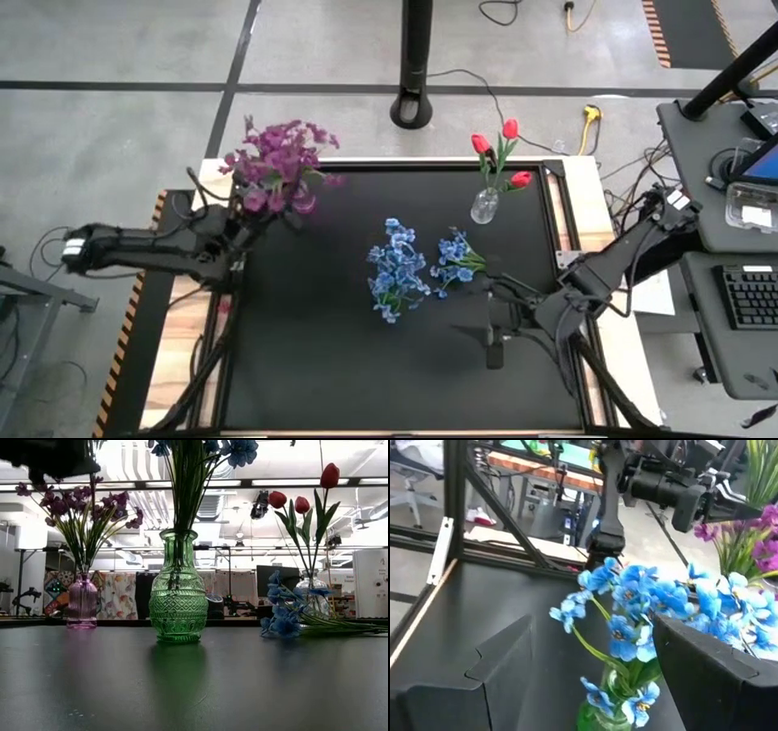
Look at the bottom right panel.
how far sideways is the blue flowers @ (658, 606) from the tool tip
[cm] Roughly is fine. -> Best guess: 5 cm to the right.
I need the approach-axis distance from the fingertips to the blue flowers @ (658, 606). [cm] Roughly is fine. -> The blue flowers @ (658, 606): 8 cm.
